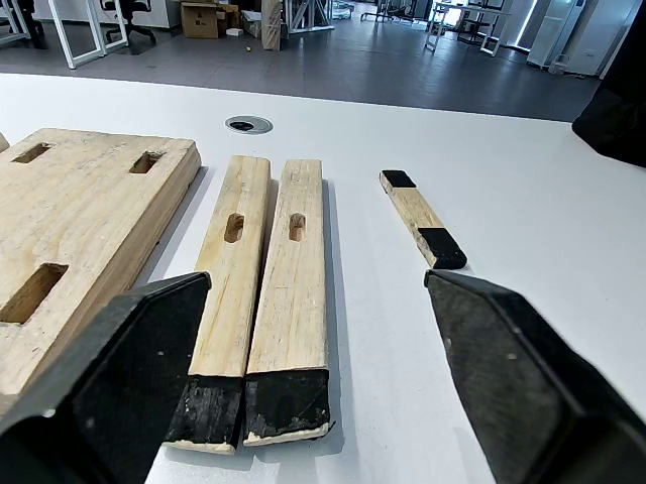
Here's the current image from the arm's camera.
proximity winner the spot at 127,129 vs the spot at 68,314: The spot at 68,314
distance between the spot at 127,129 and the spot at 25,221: 0.203 meters
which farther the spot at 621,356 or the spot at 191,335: The spot at 621,356
